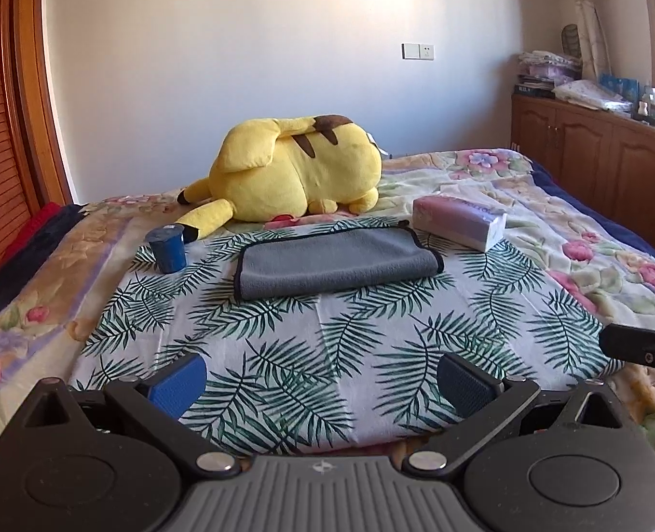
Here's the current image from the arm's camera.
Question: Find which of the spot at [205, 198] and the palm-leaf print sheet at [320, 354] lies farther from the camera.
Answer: The spot at [205, 198].

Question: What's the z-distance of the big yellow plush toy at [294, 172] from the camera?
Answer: Around 729 mm.

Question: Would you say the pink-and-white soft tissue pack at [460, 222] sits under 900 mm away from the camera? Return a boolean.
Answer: True

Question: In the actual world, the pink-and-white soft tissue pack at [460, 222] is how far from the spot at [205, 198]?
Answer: Around 608 mm.

